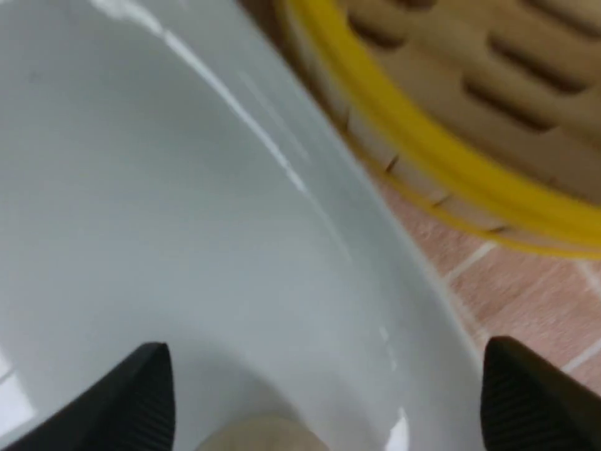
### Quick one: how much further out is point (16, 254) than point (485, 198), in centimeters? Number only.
6.6

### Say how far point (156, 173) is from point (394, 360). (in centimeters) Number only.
11.0

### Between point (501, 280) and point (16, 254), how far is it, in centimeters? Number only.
18.0

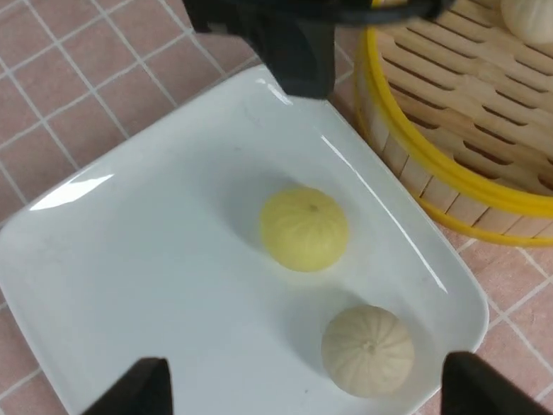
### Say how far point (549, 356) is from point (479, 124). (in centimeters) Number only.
15.4

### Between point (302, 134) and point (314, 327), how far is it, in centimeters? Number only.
13.6

